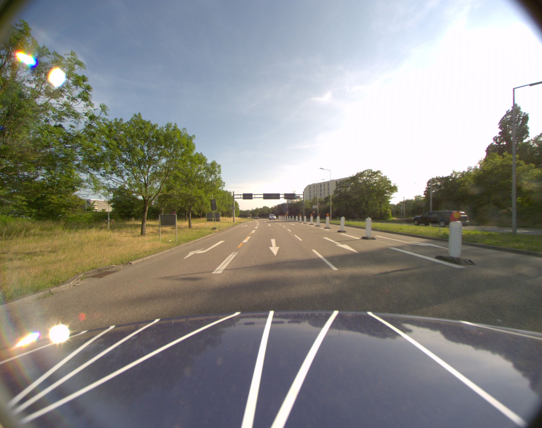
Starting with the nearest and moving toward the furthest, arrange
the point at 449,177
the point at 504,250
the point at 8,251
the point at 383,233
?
1. the point at 504,250
2. the point at 8,251
3. the point at 383,233
4. the point at 449,177

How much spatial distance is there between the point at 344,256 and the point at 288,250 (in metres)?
2.57

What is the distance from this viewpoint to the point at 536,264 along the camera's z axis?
5.47 meters

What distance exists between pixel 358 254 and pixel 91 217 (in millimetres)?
39120

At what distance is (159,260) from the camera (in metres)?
7.68

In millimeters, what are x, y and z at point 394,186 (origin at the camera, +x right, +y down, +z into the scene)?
(26848, -6547, 41686)

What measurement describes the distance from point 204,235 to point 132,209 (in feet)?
103

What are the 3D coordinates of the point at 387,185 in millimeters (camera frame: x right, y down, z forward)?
(26481, -7049, 43604)

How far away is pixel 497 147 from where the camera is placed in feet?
176

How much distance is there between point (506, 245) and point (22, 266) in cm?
1790

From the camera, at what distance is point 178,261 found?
290 inches

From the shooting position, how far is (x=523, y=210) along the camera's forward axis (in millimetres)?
23371

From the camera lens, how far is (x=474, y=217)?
19.0m

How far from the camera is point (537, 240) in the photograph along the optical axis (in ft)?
29.1

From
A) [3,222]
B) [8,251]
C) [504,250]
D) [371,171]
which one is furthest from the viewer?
[371,171]

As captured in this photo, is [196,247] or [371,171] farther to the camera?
[371,171]

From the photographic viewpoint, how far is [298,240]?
11.9 m

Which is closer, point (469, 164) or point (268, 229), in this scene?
point (268, 229)

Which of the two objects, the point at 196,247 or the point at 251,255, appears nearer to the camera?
the point at 251,255

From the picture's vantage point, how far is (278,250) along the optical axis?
29.5 ft

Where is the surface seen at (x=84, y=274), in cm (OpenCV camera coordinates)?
(-550, 170, 558)

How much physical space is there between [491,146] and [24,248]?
8952 centimetres

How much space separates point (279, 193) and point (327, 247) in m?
39.2
